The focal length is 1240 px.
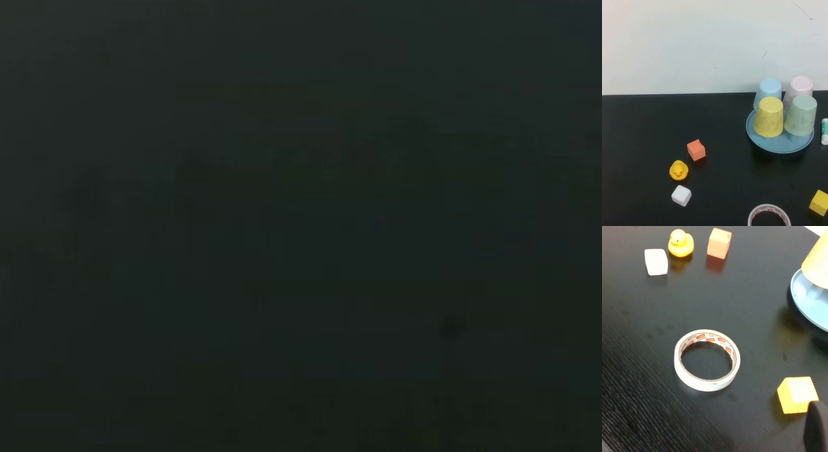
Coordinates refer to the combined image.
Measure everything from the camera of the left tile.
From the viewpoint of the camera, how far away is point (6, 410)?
1.341ft

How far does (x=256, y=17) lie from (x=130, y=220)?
14.4 cm

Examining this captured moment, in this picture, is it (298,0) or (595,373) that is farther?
(298,0)

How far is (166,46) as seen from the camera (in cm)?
55.9

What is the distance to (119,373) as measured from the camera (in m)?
0.416

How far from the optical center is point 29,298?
1.463ft

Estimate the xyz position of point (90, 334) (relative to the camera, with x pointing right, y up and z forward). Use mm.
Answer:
(-72, -37, 430)

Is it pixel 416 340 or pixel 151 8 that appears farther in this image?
pixel 151 8

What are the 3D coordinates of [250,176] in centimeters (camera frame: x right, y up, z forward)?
(-2.0, 1.9, 48.6)

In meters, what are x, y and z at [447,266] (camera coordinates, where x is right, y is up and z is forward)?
(0.052, -0.015, 0.441)

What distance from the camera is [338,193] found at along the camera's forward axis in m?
0.475

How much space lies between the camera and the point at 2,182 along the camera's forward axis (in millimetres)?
495

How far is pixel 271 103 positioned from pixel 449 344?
0.153 m

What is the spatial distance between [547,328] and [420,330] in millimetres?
42

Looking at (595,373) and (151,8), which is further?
(151,8)

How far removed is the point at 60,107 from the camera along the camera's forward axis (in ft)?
1.741

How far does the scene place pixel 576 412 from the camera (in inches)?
15.36

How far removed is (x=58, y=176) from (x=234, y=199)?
74 millimetres

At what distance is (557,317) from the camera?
0.419m

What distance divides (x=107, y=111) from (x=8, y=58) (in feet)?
0.221

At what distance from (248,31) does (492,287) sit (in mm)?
193
